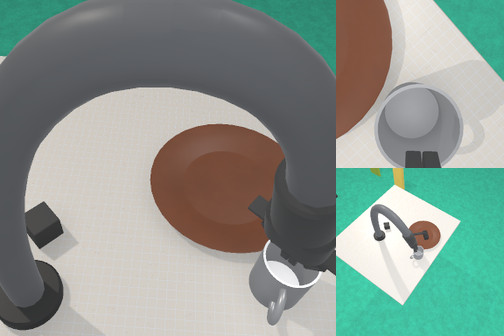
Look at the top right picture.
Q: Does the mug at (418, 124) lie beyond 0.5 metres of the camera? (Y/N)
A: N.
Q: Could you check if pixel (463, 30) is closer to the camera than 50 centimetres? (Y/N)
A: N.
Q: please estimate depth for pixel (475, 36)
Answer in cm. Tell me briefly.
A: The camera is separated from pixel (475, 36) by 111.9 centimetres.
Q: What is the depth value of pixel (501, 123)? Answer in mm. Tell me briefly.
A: From the viewpoint of this photo, pixel (501, 123) is 248 millimetres away.
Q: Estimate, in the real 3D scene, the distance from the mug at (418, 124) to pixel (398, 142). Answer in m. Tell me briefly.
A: The straight-line distance between the mug at (418, 124) and pixel (398, 142) is 0.039 metres.
